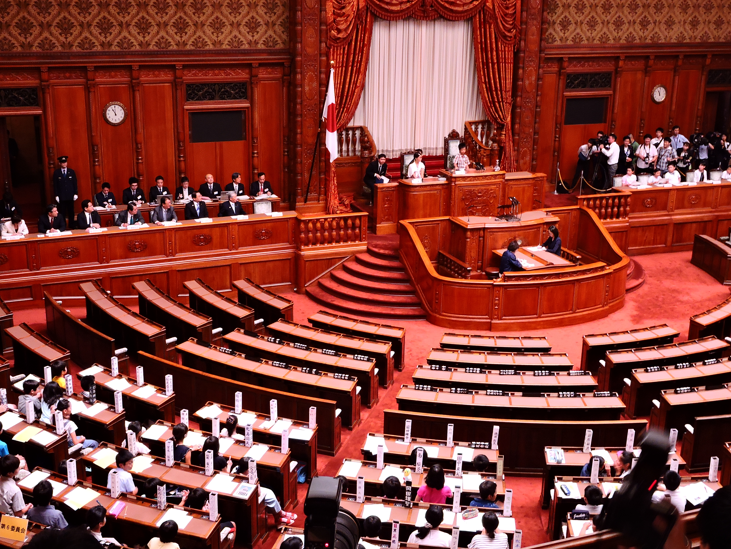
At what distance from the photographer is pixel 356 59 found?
621 inches

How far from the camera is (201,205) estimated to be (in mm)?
14159

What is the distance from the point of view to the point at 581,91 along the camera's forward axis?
18.2m

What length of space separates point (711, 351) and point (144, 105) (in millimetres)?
10478

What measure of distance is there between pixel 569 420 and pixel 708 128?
1408cm

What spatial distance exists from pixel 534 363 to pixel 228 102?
833 cm

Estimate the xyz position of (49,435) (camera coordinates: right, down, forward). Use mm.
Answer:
(-3085, 1570, 7756)

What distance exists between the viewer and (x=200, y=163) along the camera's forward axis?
50.8 feet

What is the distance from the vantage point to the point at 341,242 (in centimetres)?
1469

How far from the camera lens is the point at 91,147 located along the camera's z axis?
14.5m

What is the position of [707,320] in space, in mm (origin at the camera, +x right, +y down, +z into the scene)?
(4963, 665, 11631)

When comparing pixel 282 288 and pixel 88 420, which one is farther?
pixel 282 288

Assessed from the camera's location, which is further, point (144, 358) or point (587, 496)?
point (144, 358)

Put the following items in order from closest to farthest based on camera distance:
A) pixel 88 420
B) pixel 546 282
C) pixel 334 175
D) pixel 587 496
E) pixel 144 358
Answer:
pixel 587 496 → pixel 88 420 → pixel 144 358 → pixel 546 282 → pixel 334 175

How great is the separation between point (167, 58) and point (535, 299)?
7.91 meters

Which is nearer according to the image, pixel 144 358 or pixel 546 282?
pixel 144 358

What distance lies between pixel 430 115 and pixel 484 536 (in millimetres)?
12028

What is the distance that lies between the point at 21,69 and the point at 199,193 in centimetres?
366

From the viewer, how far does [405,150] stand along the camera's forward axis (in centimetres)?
1685

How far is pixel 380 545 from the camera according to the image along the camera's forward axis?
6.25 metres

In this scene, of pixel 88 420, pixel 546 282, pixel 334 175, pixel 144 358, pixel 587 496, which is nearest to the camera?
pixel 587 496

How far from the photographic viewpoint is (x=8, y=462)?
6.53 metres

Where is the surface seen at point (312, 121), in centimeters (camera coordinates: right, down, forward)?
(-104, -297, 1549)
